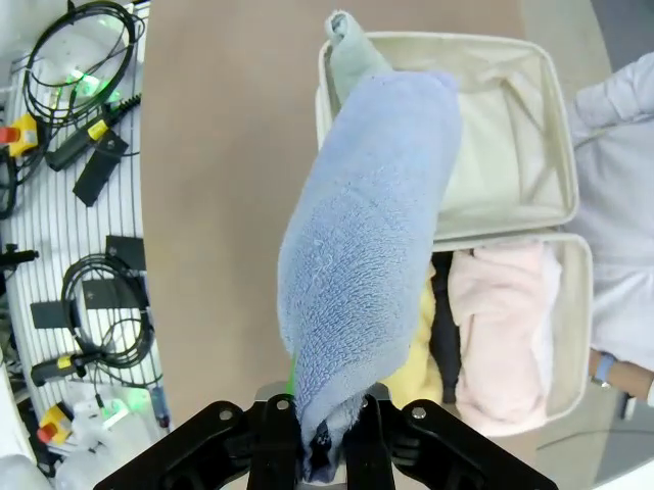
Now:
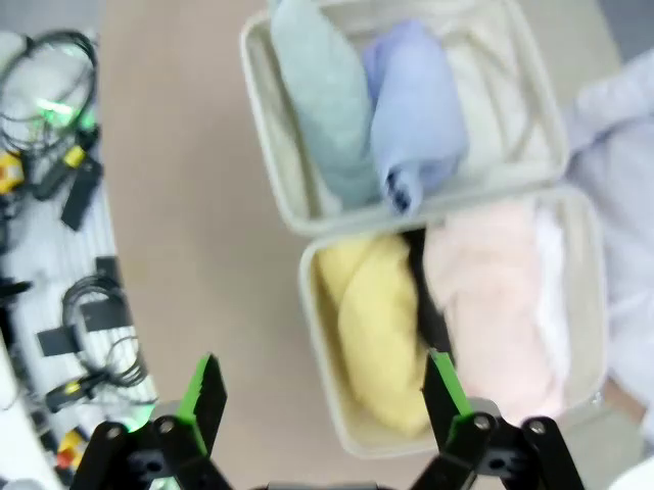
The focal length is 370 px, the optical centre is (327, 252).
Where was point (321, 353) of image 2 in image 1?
hidden
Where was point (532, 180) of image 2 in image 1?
[546, 224]
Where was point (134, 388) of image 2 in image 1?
[128, 370]
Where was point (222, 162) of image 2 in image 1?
[261, 164]
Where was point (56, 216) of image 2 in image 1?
[68, 188]
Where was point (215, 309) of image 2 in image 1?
[235, 302]
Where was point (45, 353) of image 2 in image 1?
[36, 325]
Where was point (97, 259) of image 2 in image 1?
[108, 238]
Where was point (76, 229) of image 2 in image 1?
[88, 203]
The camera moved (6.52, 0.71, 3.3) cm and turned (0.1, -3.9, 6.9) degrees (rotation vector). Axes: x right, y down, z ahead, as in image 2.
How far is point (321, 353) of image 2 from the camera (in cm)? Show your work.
In image 1: hidden, so can't triangulate
Estimated depth: about 31.7 cm
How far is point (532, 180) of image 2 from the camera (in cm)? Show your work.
In image 1: (546, 224)
Lens distortion: too large to triangulate
Estimated depth: about 29.9 cm
